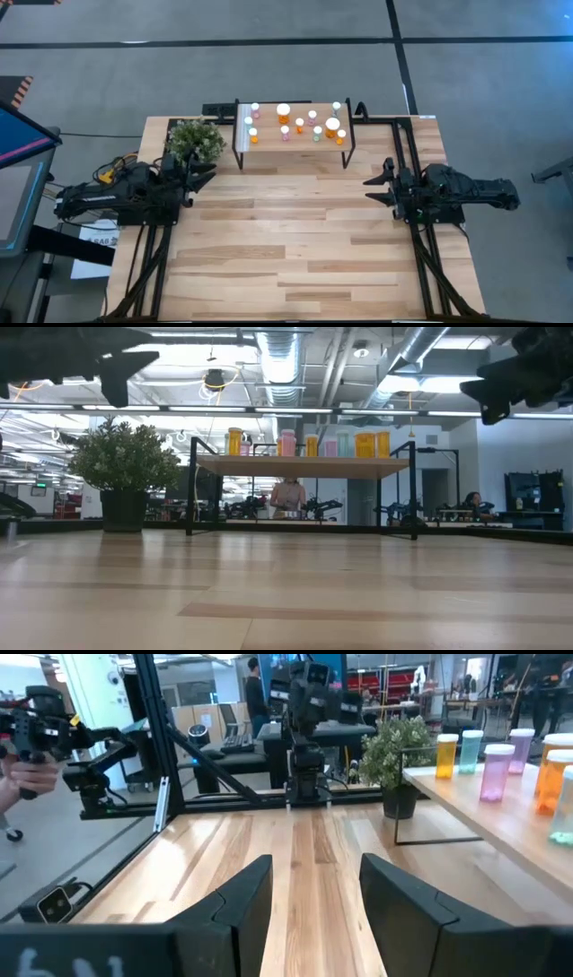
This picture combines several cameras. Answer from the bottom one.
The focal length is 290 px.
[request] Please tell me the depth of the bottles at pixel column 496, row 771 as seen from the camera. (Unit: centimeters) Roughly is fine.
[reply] ~32 centimeters
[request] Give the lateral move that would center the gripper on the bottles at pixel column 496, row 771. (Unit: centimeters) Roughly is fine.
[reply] right by 22 centimeters
